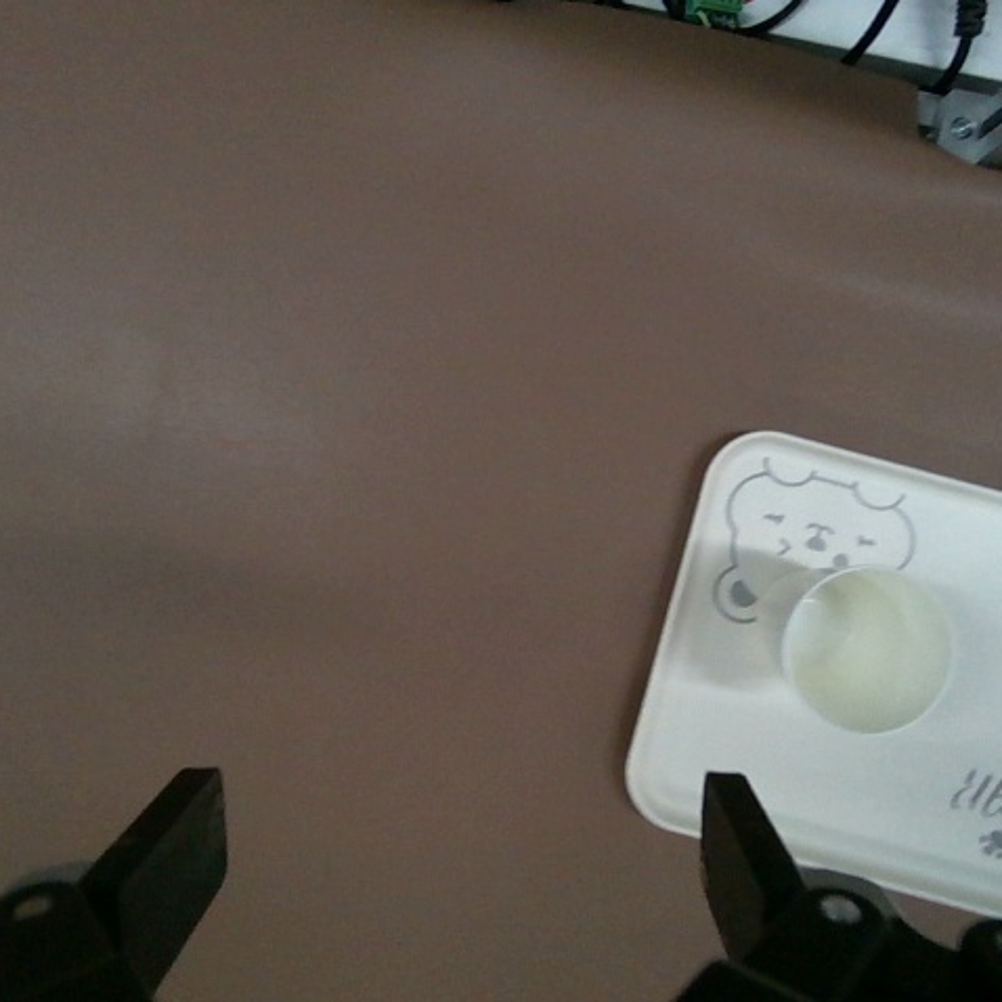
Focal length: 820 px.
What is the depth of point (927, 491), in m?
0.438
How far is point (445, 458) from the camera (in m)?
0.448
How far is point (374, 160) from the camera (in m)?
0.448
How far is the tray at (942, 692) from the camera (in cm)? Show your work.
True span ≈ 22.1 cm
Endpoints: (891, 884), (997, 492)
Apparent span = √((997 - 891)² + (884 - 492)²) = 406 px
Depth = focal length · true span / apparent span = 820 · 22.1 / 406 = 44.6 cm
